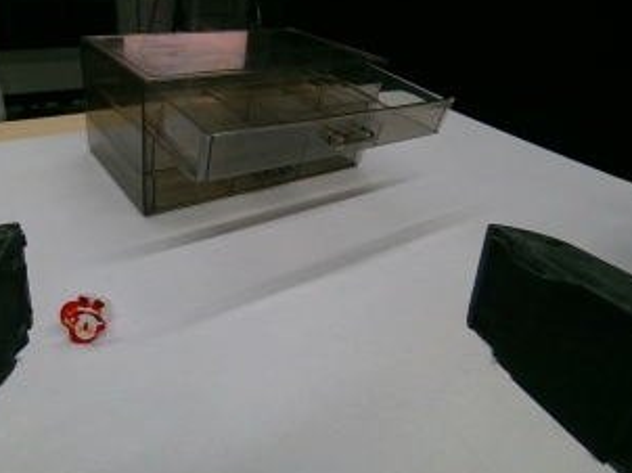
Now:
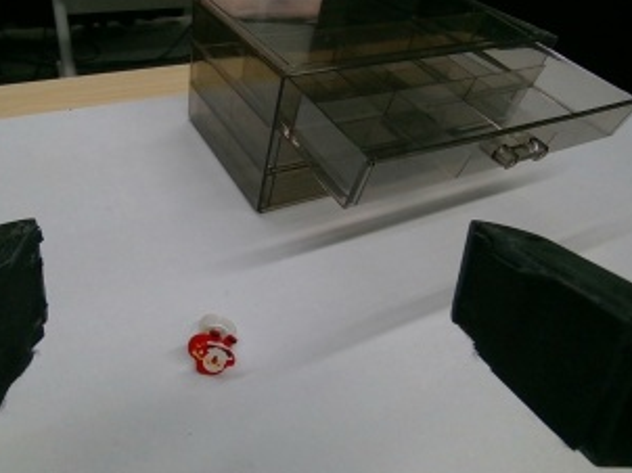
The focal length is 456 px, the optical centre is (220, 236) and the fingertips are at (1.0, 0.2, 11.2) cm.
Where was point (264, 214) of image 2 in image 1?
[151, 217]
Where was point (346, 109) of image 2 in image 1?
[208, 114]
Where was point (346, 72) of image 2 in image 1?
[205, 84]
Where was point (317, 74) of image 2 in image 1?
[175, 82]
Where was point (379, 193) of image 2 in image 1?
[229, 170]
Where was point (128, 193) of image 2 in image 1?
[23, 207]
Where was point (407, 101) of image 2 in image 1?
[265, 110]
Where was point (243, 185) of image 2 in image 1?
[133, 195]
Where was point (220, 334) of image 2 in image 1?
[88, 299]
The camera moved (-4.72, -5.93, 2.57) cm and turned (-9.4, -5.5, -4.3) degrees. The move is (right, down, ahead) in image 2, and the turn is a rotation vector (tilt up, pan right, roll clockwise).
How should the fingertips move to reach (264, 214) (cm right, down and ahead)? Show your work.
Same point in image 1: (151, 217)
Lens distortion: small
With the camera's turn undone = (151, 217) rotated by (9.4, 5.5, 4.3) degrees = (199, 138)
Shift in y = 138 - 214 = -76 px
Pixels from centre = 138 - 236 = -98 px
Depth = (focal length * move down - pixels from centre * move ahead) / shift = (456 * (-5.93) - (-98) * 2.57) / (-76) = (-2704.08 - (-251.86)) / (-76) = -2452.22 / (-76) = 32.3 cm
Right of the camera = (x - centre x) * depth / focal length = (264 - 220) * 32.3 / 456 = 3.1 cm
Down from the camera = (y - centre y) * depth / focal length = (214 - 236) * 32.3 / 456 = -1.6 cm
From the fingertips = (right, down, depth) - fingertips = (3.1, -1.6, 32.3) - (1.0, 0.2, 11.2) = (2.1, -1.8, 21.1) cm
Between the fingers? no
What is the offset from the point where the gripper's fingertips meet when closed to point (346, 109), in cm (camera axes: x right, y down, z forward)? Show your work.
Same point in image 1: (208, 114)
Lens distortion: small
With the camera's turn undone = (208, 114) rotated by (9.4, 5.5, 4.3) degrees = (265, 30)
Shift in x = 265 - 346 = -81 px
Pixels from centre = 265 - 220 = 45 px
Depth = (focal length * move right - pixels from centre * move ahead) / shift = (456 * (-4.72) - 45 * 2.57) / (-81) = (-2152.32 - 115.65) / (-81) = -2267.97 / (-81) = 28.0 cm
Right of the camera = (x - centre x) * depth / focal length = (346 - 220) * 28.0 / 456 = 7.7 cm
Down from the camera = (y - centre y) * depth / focal length = (109 - 236) * 28.0 / 456 = -7.8 cm
From the fingertips = (right, down, depth) - fingertips = (7.7, -7.8, 28.0) - (1.0, 0.2, 11.2) = (6.7, -8.0, 16.8) cm
Between the fingers? no
